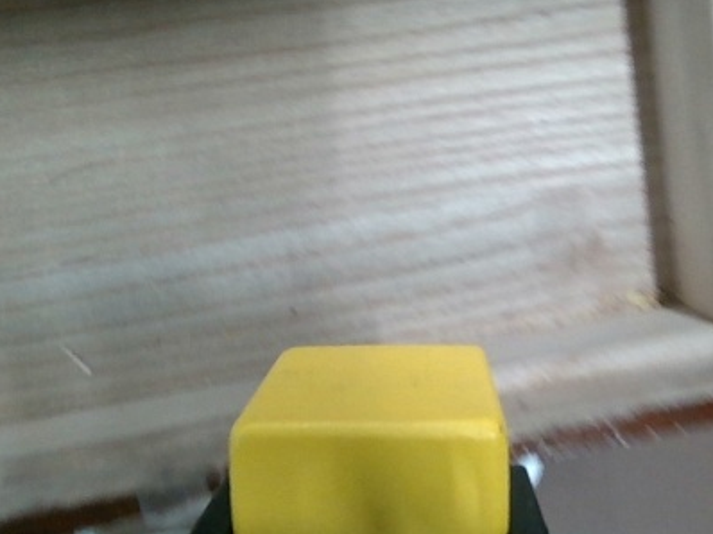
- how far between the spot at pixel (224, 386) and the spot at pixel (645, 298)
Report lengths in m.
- I'd say 0.169 m.
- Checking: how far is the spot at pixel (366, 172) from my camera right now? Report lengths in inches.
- The depth is 10.3 in.
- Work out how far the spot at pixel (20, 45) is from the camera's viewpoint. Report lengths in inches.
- About 10.2 in.
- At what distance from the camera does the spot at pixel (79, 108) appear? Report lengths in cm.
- It's roughly 26.2 cm from the lens.
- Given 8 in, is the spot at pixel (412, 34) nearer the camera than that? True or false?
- False
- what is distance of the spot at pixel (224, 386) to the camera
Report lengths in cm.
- 27.5 cm.
